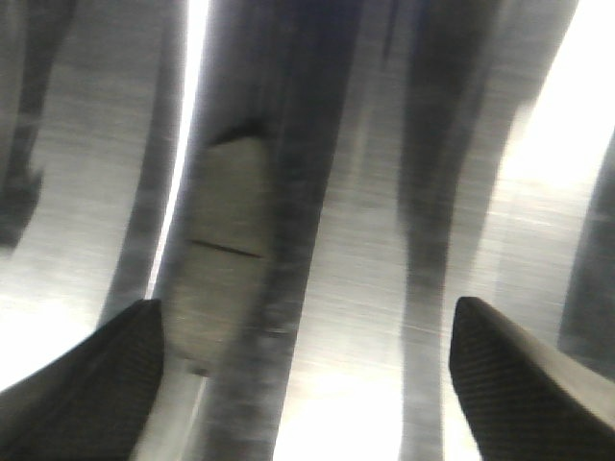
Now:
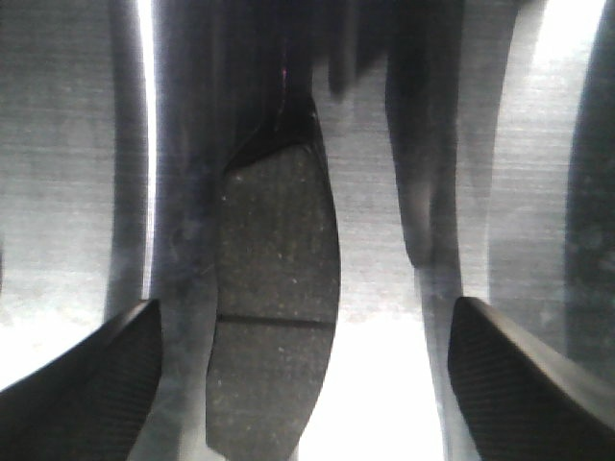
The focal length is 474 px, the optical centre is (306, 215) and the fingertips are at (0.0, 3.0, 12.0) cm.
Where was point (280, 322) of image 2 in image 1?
[231, 250]
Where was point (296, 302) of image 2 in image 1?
[243, 238]
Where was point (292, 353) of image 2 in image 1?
[235, 274]
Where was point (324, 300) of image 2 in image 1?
[261, 241]
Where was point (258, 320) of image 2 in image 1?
[216, 246]
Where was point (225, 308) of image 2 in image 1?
[195, 234]
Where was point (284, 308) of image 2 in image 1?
[235, 241]
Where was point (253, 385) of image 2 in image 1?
[206, 293]
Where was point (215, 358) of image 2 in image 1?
[181, 269]
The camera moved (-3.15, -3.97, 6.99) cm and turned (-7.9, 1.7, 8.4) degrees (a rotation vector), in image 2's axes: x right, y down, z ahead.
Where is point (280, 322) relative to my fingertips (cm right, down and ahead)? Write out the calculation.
Match in image 1: (231, 250)
Lens distortion: small
Corrected for the turn = (231, 250) rotated by (7.9, -1.7, -8.4) degrees = (218, 196)
Parallax in y = 196 - 322 = -126 px
Pixels from centre = 196 - 215 = -19 px
Depth = (focal length · move down - pixels from centre · move ahead) / parallax = (474 · (-3.97) - (-19) · 6.99) / (-126) = (-1881.78 - (-132.81)) / (-126) = -1748.97 / (-126) = 13.9 cm
Right of the camera = (x - centre x) · depth / focal length = (280 - 306) · 13.9 / 474 = -0.8 cm
Down from the camera = (y - centre y) · depth / focal length = (322 - 215) · 13.9 / 474 = 3.1 cm
Offset = (right, down, depth) - fingertips = (-0.8, 3.1, 13.9) - (0.0, 3.0, 12.0) = (-0.8, 0.1, 1.9) cm
Between the fingers? no
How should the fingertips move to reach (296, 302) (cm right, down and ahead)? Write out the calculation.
Match in image 1: (243, 238)
Lens distortion: small
Corrected for the turn = (243, 238) rotated by (7.9, -1.7, -8.4) degrees = (228, 183)
Parallax in y = 183 - 302 = -119 px
Pixels from centre = 183 - 215 = -32 px
Depth = (focal length · move down - pixels from centre · move ahead) / parallax = (474 · (-3.97) - (-32) · 6.99) / (-119) = (-1881.78 - (-223.68)) / (-119) = -1658.1 / (-119) = 13.9 cm
Right of the camera = (x - centre x) · depth / focal length = (296 - 306) · 13.9 / 474 = -0.3 cm
Down from the camera = (y - centre y) · depth / focal length = (302 - 215) · 13.9 / 474 = 2.6 cm
Offset = (right, down, depth) - fingertips = (-0.3, 2.6, 13.9) - (0.0, 3.0, 12.0) = (-0.3, -0.4, 1.9) cm
Between the fingers? no
